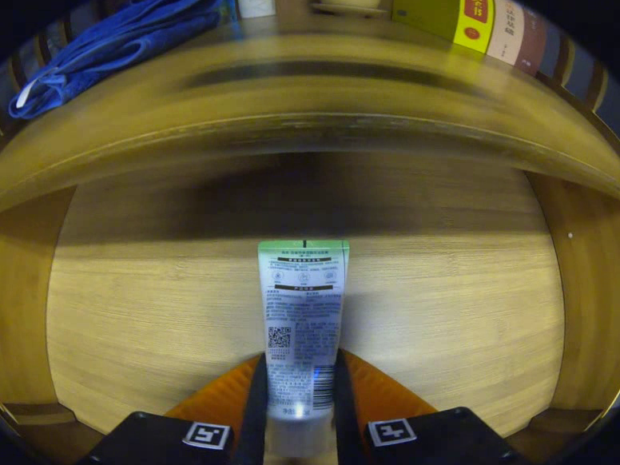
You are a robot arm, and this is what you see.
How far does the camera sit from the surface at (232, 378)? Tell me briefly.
Approximately 10.5 cm.

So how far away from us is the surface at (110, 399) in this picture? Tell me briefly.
Around 13.1 cm.

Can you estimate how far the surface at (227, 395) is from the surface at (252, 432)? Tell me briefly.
Around 3.1 cm.

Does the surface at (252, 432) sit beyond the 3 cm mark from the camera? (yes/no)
Yes.

